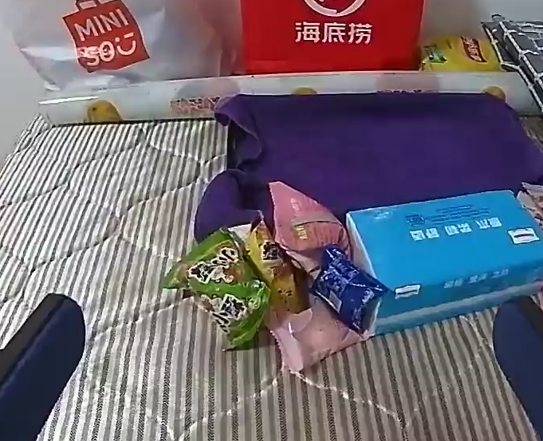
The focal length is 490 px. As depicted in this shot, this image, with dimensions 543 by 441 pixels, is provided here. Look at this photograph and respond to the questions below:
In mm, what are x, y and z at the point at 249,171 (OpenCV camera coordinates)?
(-22, -50, 497)

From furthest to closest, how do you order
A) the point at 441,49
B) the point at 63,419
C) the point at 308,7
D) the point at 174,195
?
the point at 441,49 → the point at 308,7 → the point at 174,195 → the point at 63,419

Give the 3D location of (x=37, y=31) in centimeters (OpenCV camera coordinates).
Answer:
(-29.4, -22.5, 52.8)

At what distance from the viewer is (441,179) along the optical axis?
492 millimetres

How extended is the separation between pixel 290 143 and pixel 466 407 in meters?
0.338

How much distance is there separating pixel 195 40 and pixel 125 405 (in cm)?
42.9

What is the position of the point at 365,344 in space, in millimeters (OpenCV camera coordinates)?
(69, 93, 354)

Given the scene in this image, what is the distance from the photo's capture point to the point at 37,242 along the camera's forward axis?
43.8cm

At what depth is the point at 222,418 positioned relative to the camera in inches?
12.35

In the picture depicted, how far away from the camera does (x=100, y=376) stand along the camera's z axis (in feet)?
1.093

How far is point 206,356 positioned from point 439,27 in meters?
0.598

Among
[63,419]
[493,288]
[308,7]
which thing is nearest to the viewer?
[63,419]

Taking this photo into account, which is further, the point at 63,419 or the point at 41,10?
the point at 41,10

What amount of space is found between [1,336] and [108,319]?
0.312 feet

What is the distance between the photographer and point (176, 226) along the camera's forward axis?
0.455 meters

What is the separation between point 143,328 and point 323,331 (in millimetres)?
138

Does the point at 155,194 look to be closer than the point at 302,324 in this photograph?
No

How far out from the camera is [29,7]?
1.641 feet

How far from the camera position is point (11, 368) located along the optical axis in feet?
0.265

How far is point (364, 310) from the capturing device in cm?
33.4

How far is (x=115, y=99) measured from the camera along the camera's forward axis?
55.7 centimetres

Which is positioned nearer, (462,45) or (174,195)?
(174,195)

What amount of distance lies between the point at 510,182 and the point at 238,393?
35.0cm
